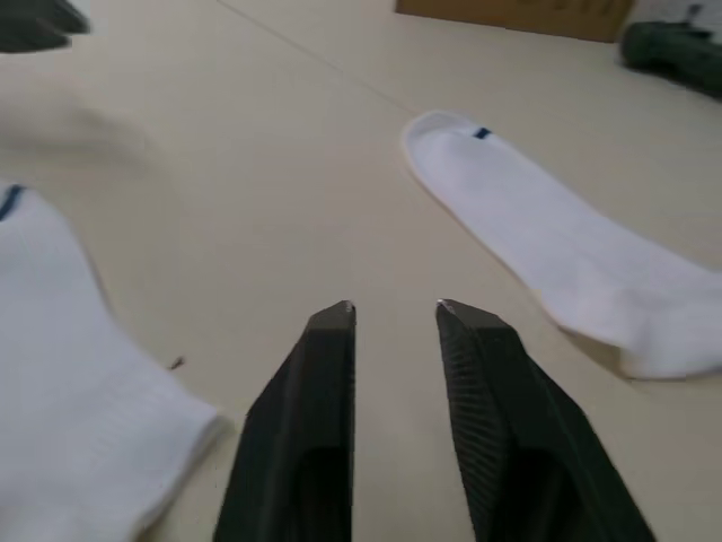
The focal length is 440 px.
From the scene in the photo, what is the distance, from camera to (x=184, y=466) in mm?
120

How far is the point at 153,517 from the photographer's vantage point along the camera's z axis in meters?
0.110

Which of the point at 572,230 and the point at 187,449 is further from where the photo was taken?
the point at 572,230

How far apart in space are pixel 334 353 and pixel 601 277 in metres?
0.179

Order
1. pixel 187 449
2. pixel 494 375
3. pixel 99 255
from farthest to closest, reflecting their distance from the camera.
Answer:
pixel 99 255, pixel 187 449, pixel 494 375

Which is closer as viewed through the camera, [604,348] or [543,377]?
[543,377]

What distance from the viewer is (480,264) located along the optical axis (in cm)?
21.1

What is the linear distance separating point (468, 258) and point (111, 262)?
15.7cm

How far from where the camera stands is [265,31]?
418 millimetres

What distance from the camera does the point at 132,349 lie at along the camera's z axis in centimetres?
14.8

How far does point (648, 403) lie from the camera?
0.529 ft

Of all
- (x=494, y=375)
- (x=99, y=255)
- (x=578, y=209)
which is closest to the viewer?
(x=494, y=375)

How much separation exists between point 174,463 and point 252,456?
0.245 feet

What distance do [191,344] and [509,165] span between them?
8.23 inches

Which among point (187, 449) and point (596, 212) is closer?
point (187, 449)

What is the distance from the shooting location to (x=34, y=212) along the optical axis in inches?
7.53

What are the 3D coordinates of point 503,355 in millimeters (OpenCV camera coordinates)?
(22, 14, 70)

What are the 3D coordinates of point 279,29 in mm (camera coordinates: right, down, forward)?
(-80, -231, 425)

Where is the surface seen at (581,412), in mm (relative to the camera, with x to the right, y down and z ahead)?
(32, 21, 63)

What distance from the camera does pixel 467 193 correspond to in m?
0.247

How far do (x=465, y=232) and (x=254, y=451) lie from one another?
0.613ft

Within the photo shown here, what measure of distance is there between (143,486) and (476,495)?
0.297 feet

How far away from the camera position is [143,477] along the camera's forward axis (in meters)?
0.117
